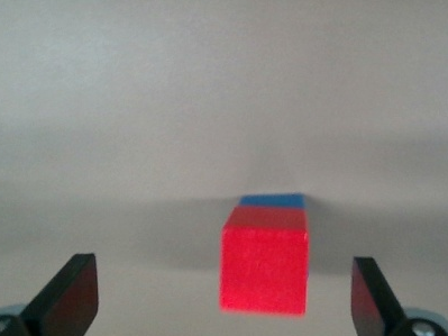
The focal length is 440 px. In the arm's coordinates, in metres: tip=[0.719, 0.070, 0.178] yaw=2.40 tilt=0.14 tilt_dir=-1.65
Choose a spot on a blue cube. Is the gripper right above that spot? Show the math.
Blue cube: pixel (273, 201)
Where the gripper would land: (261, 184)
Offset right in the image ≈ 0.009 m
Offset up in the image ≈ -0.010 m
Image right, in the arm's axes = (cos(yaw), sin(yaw)) = (cos(2.40), sin(2.40)) = (-0.737, 0.675)
Image up, in the arm's axes = (-sin(yaw), cos(yaw)) = (-0.675, -0.737)
Move = offset right × image right + offset up × image up = 0.009 × (-0.737, 0.675) + (-0.010) × (-0.675, -0.737) = (0.000, 0.013) m
New position = tip + move = (0.719, 0.070) + (0.000, 0.013) = (0.719, 0.083) m
Distance to move = √(0.000² + 0.013²) = 0.013 m
Lined up (within 0.02 m)? 0.013 < 0.02, so yes
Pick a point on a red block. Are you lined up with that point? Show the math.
Red block: pixel (265, 263)
Where the gripper would land: (261, 184)
Offset right in the image ≈ 0.008 m
Offset up in the image ≈ -0.031 m
Image right, in the arm's axes = (cos(yaw), sin(yaw)) = (cos(2.40), sin(2.40)) = (-0.737, 0.675)
Image up, in the arm's axes = (-sin(yaw), cos(yaw)) = (-0.675, -0.737)
Move = offset right × image right + offset up × image up = 0.008 × (-0.737, 0.675) + (-0.031) × (-0.675, -0.737) = (0.015, 0.028) m
New position = tip + move = (0.719, 0.070) + (0.015, 0.028) = (0.734, 0.098) m
Distance to move = √(0.015² + 0.028²) = 0.032 m
Lined up (within 0.02 m)? 0.032 ≥ 0.02, so no
